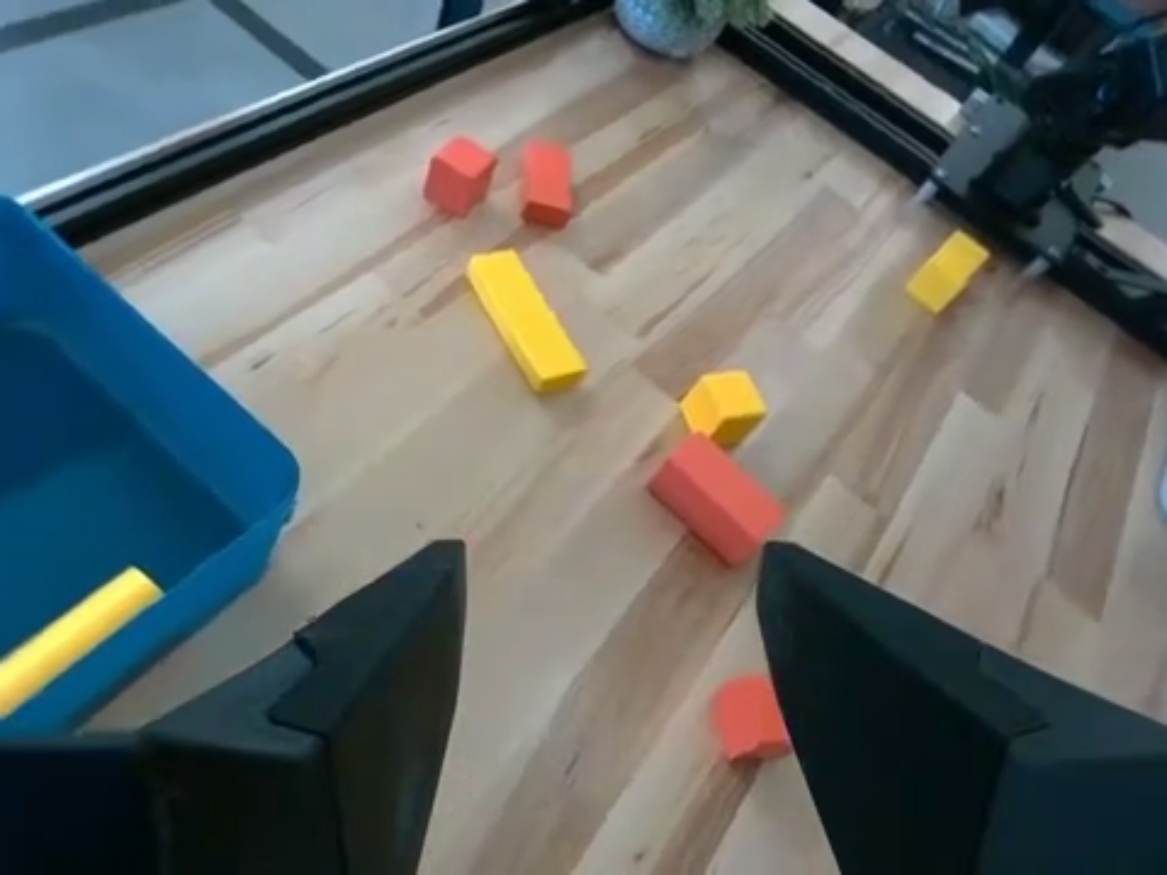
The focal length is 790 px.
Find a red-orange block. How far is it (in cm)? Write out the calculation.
Location: (703, 487)
Opposite edges: (688, 528), (743, 473)
Apparent size = sqrt((743 - 688)**2 + (528 - 473)**2) = 78 px
True size ~ 3.9 cm
Distance = focal length * true size / apparent size = 790 * 3.9 / 78 = 39.5 cm
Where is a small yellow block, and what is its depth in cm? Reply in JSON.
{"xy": [536, 339], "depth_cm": 42.7}
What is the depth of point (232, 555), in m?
0.275
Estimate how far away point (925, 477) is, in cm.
47.9
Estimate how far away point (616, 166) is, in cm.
55.7
